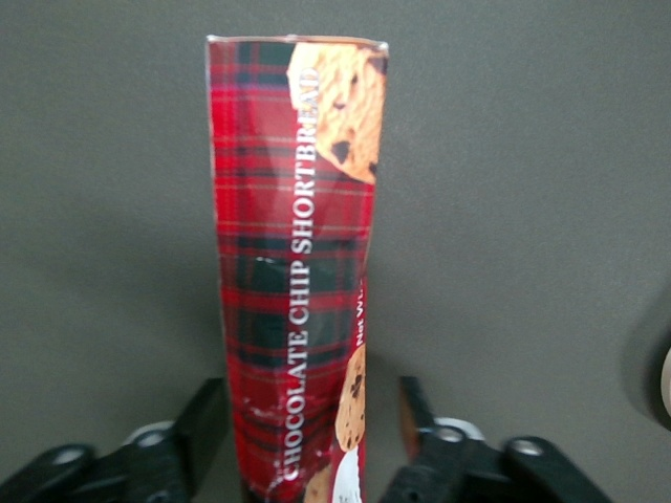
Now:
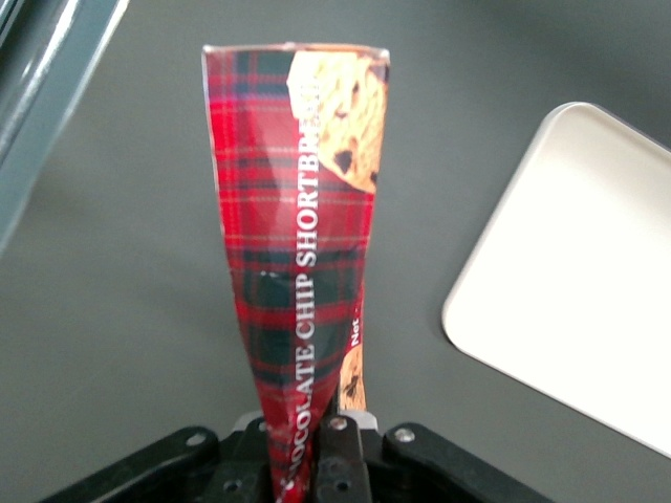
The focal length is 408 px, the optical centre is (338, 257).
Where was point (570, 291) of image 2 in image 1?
out of view
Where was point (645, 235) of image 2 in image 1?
out of view
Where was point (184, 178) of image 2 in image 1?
[131, 28]
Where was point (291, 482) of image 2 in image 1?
on the gripper
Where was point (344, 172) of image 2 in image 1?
moved
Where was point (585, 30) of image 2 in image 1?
out of view
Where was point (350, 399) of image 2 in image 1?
moved
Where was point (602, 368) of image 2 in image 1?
out of view
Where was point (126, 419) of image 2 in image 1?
out of view
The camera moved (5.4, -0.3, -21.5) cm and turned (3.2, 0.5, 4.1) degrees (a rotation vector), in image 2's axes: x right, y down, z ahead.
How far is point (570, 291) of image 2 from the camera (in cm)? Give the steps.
Match in image 1: out of view, so can't triangulate
Depth by eye ≈ 41.9 cm
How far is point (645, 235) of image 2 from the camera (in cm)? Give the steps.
Match in image 1: out of view, so can't triangulate
Depth by eye ≈ 41.9 cm
